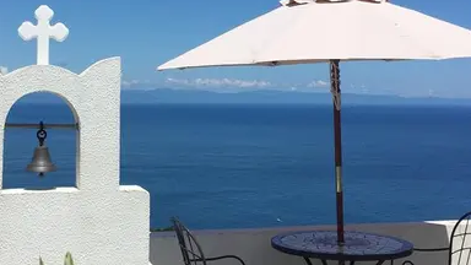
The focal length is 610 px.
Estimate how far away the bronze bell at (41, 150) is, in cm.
294.3
